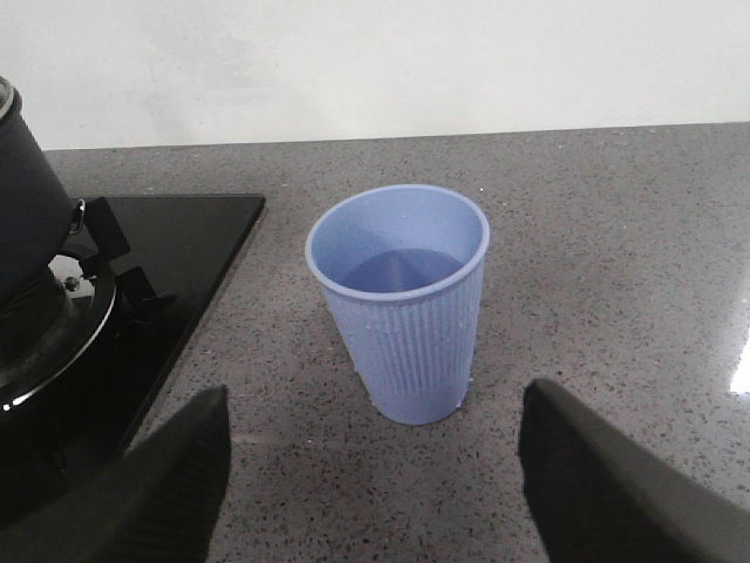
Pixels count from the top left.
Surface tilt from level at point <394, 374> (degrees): 83°
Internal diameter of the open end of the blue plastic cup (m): 0.076 m
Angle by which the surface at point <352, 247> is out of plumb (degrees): 12°
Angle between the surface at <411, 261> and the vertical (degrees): 29°
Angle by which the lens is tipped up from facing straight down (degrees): 48°
